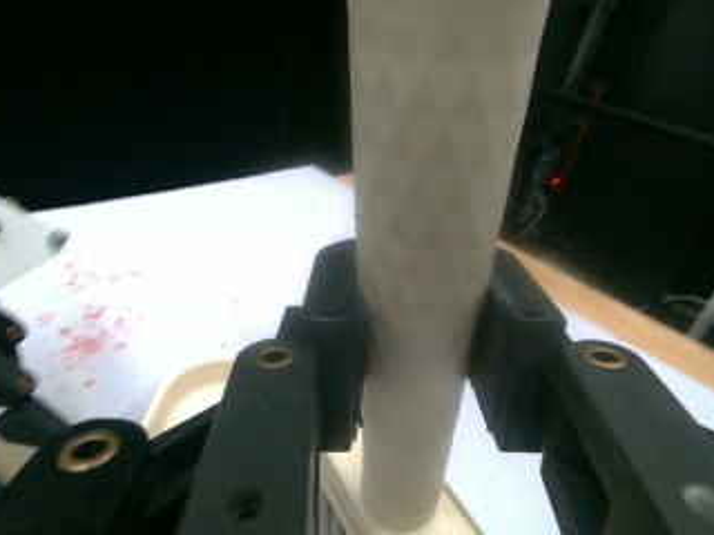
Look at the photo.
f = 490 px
<question>How much distance separates the camera from pixel (x=496, y=467)? Answer in cm.</question>
<answer>The camera is separated from pixel (x=496, y=467) by 26.4 cm.</answer>
<question>Pixel (x=505, y=281) and pixel (x=65, y=264): how much farther off is the second one? Answer in cm.</question>
<answer>From the camera, pixel (x=65, y=264) is more distant than pixel (x=505, y=281) by 27.4 cm.</answer>
<question>What depth does the camera see pixel (x=420, y=417) at? Answer in cm.</question>
<answer>The estimated depth of pixel (x=420, y=417) from the camera is 9.5 cm.</answer>
<question>What is the distance between the camera and pixel (x=199, y=45)? Answer in cm.</question>
<answer>Pixel (x=199, y=45) appears at a camera distance of 103.5 cm.</answer>
<question>So how much further back is pixel (x=605, y=141) than pixel (x=476, y=143), then? Answer in cm.</question>
<answer>Subtracting the depth of pixel (x=476, y=143) from that of pixel (x=605, y=141) gives 165.2 cm.</answer>
